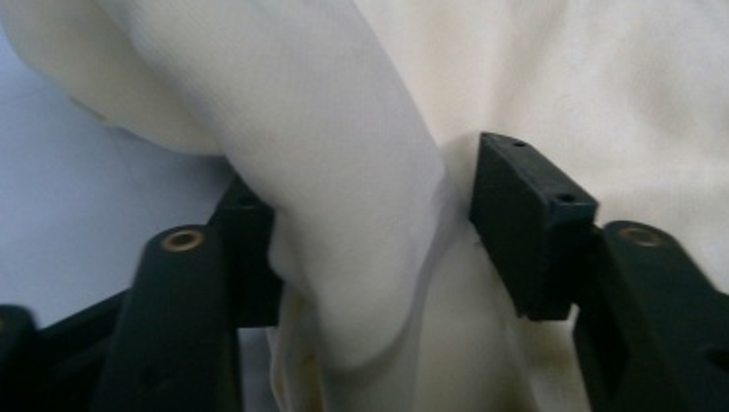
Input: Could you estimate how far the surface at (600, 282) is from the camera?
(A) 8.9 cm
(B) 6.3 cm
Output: (B)
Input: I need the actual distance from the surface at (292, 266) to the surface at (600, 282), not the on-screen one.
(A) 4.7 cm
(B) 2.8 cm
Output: (A)
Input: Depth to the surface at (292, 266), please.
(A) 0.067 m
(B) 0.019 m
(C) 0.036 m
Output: (A)
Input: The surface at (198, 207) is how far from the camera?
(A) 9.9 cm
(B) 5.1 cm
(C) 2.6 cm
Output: (A)
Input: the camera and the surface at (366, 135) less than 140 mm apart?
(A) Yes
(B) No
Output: (A)
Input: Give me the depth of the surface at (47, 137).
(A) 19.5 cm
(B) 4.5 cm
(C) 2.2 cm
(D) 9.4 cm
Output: (D)
